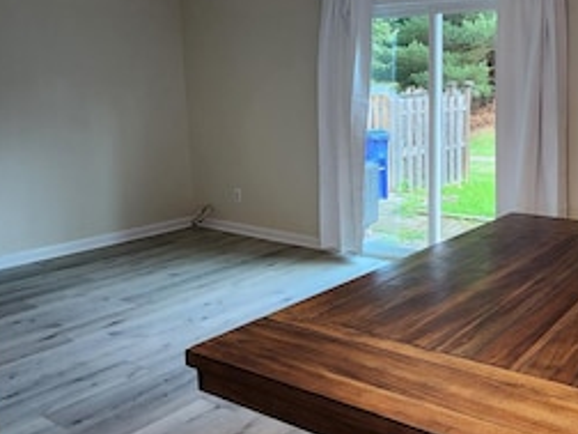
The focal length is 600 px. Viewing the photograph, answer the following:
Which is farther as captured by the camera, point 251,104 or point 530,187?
point 251,104

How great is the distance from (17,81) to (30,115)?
0.26 meters

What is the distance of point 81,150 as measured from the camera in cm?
542

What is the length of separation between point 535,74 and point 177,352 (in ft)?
8.32

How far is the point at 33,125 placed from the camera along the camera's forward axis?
515 cm

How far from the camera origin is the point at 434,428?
947 mm

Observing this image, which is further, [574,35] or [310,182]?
[310,182]

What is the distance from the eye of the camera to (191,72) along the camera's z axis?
583cm

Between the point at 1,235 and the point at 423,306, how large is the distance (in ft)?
14.0

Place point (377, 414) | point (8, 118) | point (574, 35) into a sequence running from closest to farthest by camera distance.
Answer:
1. point (377, 414)
2. point (574, 35)
3. point (8, 118)

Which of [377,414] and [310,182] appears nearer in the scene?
[377,414]

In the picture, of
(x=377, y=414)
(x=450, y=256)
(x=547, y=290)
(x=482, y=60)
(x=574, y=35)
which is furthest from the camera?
(x=482, y=60)

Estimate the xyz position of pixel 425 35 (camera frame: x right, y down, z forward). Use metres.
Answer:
(0.99, -1.32, 4.21)

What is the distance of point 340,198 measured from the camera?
4.76m

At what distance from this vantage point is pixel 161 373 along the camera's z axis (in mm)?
3113

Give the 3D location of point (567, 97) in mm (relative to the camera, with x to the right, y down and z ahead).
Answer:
(1677, -729, 3308)

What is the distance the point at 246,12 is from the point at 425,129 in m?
1.87

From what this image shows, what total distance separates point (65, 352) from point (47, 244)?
205 centimetres

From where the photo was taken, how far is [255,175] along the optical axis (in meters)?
5.52

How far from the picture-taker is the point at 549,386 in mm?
1019

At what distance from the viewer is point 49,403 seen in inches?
116

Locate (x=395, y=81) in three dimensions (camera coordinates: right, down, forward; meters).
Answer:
(0.82, -1.04, 4.50)

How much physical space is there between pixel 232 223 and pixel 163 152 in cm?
87
